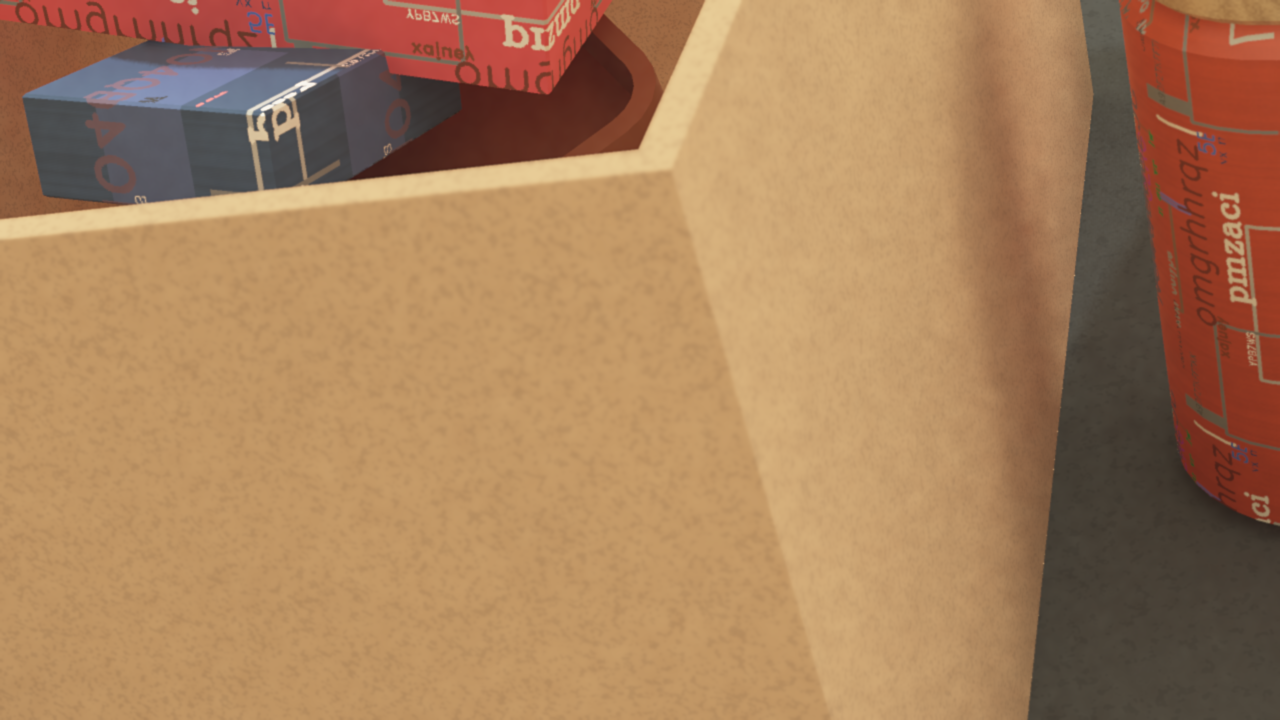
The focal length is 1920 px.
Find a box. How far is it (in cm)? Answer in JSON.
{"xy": [224, 121], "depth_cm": 45.8}
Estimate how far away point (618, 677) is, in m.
0.276
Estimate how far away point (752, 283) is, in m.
0.249
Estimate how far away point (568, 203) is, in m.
0.227
